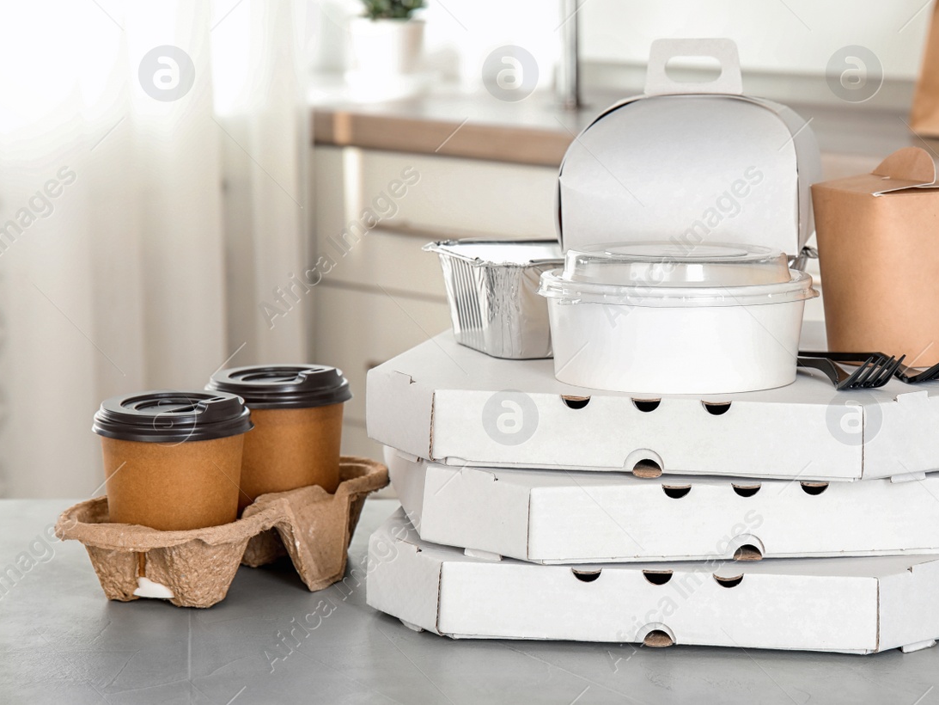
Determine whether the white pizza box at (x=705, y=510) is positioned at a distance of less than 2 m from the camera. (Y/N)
Y
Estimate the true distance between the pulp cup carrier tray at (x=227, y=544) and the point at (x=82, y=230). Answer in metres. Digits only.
1.090
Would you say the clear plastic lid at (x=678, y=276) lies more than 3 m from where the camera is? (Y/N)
N
